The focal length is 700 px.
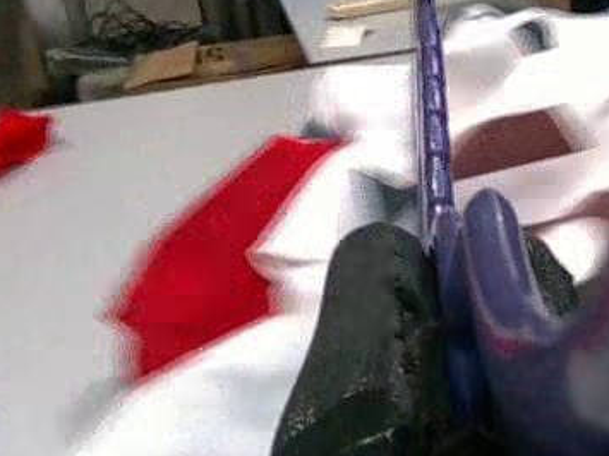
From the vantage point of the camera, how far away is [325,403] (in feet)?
0.205

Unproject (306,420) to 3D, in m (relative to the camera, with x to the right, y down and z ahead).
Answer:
(0.000, 0.017, 0.062)

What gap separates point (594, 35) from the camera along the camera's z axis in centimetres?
29.2

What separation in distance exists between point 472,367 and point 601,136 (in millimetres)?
186

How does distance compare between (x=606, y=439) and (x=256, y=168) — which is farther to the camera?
(x=256, y=168)

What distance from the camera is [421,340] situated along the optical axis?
0.216 feet

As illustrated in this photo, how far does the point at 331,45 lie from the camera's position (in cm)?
86.5

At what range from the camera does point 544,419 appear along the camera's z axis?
2.33 inches

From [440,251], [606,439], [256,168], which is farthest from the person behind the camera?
[256,168]

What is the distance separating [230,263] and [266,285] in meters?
0.020

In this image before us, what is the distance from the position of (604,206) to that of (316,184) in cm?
12.8

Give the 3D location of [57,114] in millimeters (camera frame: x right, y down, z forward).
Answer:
(-253, -119, 759)

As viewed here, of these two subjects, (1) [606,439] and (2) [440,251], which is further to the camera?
(2) [440,251]

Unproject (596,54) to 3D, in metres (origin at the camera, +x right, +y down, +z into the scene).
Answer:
(0.116, -0.070, 0.265)

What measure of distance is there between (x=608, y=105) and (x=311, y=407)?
208 millimetres

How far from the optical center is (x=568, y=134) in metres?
0.228

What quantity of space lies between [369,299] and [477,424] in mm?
16

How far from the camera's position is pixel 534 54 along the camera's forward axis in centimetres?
26.1

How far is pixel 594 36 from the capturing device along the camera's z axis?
289 mm

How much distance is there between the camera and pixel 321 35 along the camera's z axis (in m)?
0.922

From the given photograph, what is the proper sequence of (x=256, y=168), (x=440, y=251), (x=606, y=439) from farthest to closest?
(x=256, y=168) > (x=440, y=251) > (x=606, y=439)

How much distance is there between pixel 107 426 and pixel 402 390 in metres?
0.207
